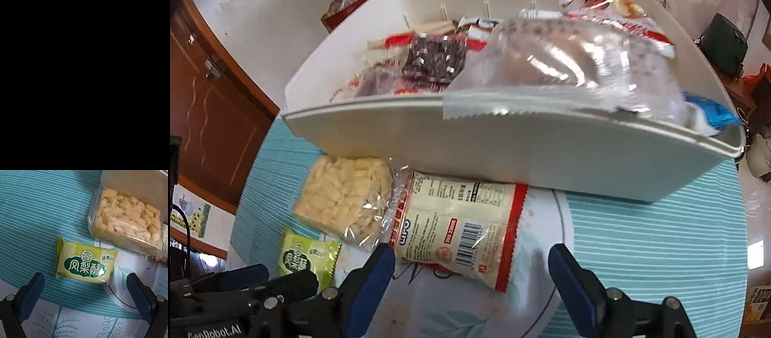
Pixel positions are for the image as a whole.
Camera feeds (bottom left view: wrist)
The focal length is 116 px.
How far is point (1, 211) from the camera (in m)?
0.13
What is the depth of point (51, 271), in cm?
13.2
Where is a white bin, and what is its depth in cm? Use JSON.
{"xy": [151, 191], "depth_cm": 10.1}
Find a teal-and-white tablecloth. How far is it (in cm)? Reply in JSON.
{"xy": [19, 200], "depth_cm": 13.7}
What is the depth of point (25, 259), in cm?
13.0
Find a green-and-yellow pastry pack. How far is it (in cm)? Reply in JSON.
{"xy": [87, 262], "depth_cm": 12.1}
